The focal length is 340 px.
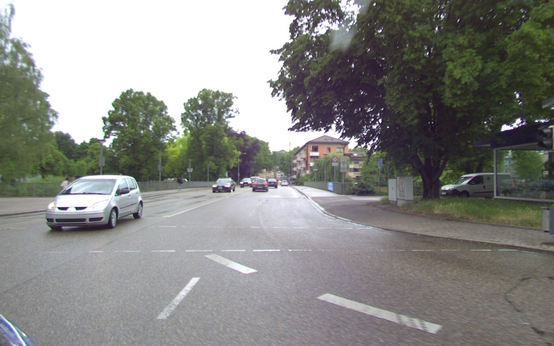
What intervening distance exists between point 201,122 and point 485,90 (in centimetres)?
7374

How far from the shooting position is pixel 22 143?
32.4 metres

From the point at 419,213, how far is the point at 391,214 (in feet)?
3.46

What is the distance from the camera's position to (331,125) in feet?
55.0

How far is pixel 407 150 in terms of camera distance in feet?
49.7

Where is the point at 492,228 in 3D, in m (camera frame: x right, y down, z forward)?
(6.22, 1.57, 9.57)

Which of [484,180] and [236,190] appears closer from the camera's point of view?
[484,180]

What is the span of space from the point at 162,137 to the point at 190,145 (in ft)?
23.5

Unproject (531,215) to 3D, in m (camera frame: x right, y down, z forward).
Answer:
(8.24, 1.33, 10.69)

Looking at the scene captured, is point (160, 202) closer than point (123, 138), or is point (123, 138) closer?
point (160, 202)

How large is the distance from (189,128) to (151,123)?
35.4ft

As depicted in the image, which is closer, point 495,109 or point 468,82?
point 468,82

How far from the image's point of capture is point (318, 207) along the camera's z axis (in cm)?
1686

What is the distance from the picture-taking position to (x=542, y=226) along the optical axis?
9.46 metres

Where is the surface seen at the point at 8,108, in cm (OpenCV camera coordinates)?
(-2783, -652, 3630)

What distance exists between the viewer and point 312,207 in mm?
16530

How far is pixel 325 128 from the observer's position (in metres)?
16.9

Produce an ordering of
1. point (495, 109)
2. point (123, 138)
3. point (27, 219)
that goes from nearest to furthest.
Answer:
point (27, 219) < point (495, 109) < point (123, 138)

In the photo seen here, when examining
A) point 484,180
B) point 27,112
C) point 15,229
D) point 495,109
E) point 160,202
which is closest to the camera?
point 15,229

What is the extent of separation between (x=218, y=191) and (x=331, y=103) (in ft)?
58.5

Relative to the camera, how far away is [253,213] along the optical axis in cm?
1297

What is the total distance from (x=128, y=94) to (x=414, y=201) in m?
71.9

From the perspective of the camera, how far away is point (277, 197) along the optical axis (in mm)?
23354
